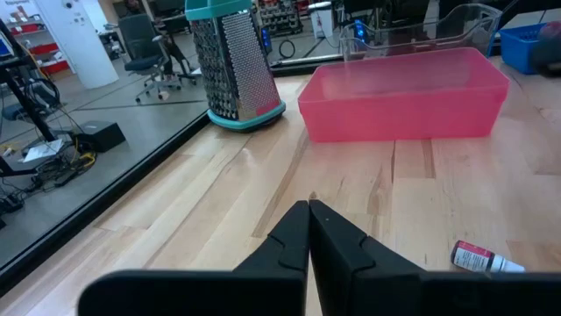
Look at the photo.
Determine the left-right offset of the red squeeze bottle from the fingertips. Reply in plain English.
The horizontal offset in the image from the tool tip to the red squeeze bottle is 12.6cm to the right.
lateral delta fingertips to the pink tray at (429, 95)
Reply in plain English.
In the left-right direction, the pink tray is displaced from the claw by 16.2cm to the right.
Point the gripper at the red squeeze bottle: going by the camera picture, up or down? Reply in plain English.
To line up on the red squeeze bottle, the camera view shows the gripper should go down.
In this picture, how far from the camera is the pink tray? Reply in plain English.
The estimated depth of the pink tray from the camera is 33.2cm.
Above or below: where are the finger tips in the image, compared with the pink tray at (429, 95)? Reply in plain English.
The finger tips appear below the pink tray at (429, 95) in the image.
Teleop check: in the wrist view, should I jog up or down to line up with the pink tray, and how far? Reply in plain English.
The gripper's vertical error to the pink tray, expressed in its own frame, is 1.4cm up.
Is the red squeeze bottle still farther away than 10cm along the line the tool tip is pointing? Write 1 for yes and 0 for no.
0
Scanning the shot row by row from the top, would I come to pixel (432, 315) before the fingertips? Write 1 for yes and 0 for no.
0.
